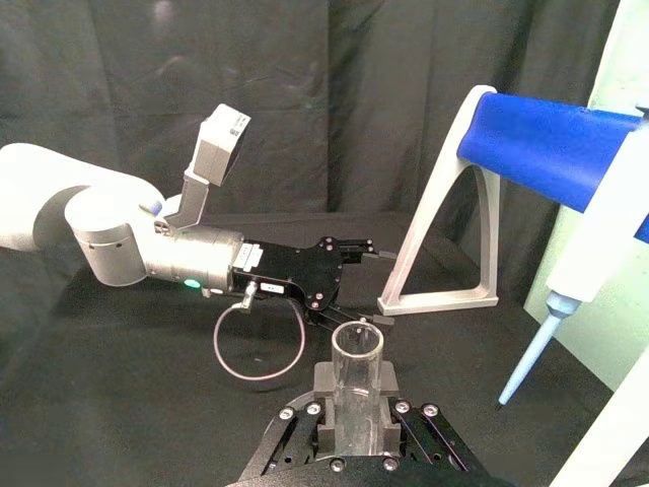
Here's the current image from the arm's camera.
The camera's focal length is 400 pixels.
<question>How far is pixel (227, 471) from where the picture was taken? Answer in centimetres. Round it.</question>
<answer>Roughly 31 centimetres.</answer>
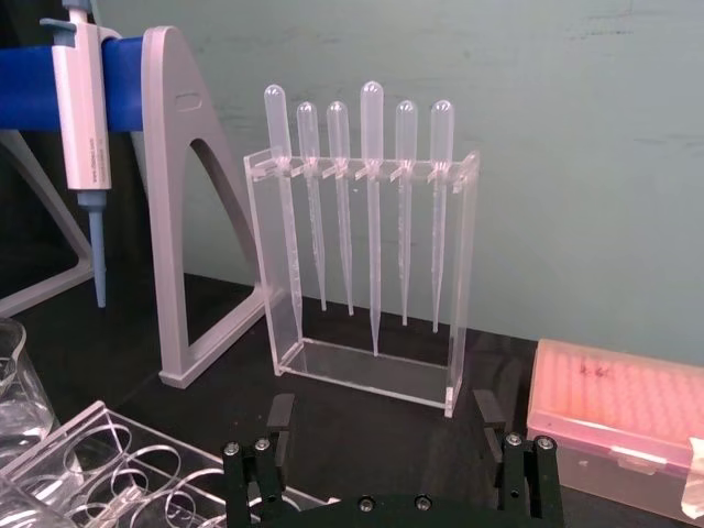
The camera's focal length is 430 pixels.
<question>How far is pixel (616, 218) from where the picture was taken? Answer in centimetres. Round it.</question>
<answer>Roughly 56 centimetres.</answer>
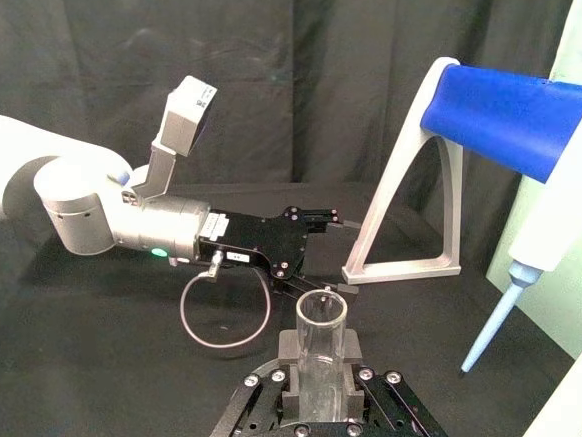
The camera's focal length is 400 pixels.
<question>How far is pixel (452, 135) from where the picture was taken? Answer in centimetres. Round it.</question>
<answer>Roughly 38 centimetres.</answer>
